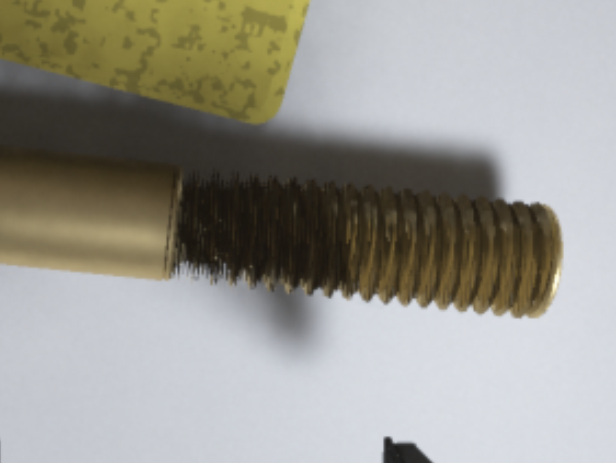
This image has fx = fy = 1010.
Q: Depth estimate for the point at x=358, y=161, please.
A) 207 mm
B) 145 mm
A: B
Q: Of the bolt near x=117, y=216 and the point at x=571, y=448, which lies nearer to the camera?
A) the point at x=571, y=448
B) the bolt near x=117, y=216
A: B
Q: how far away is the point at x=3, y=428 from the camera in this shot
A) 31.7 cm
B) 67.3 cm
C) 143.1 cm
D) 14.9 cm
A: D
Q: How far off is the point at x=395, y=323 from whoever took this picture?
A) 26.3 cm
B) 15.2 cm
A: B
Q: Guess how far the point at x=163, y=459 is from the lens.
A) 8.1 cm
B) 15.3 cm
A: B
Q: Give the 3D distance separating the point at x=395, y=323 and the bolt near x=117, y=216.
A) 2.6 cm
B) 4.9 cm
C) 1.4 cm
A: B
